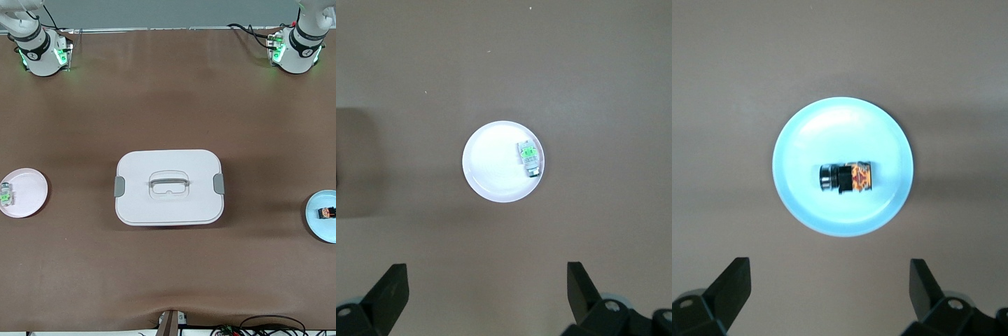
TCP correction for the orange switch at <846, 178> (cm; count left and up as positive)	-0.9, 3.7
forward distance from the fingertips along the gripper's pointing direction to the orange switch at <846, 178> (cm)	18.4
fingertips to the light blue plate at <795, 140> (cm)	23.3
